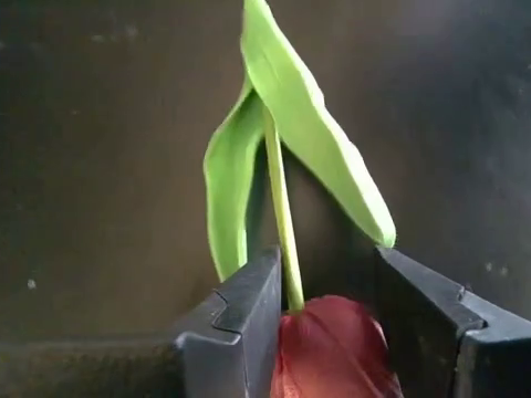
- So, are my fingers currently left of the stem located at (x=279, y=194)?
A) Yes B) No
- B) No
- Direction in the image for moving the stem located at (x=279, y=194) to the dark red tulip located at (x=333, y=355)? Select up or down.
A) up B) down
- B) down
